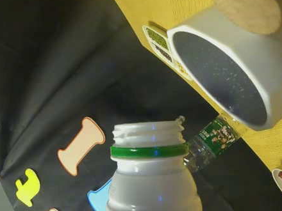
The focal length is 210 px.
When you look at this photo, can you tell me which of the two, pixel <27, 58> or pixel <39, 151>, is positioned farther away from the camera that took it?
pixel <39, 151>
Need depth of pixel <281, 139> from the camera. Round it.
0.30 metres
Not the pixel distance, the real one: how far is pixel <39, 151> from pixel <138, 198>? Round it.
1.07 metres
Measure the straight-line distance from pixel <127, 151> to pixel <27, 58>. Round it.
0.86 metres
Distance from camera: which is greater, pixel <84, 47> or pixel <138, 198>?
pixel <84, 47>
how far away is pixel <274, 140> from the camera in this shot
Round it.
0.34 metres
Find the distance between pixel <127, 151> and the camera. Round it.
0.09 metres
